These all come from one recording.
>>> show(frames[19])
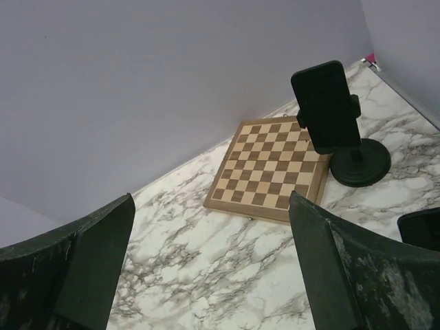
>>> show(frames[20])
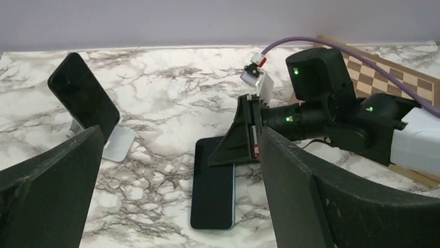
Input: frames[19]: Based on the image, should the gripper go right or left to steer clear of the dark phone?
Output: left
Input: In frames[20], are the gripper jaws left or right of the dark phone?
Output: right
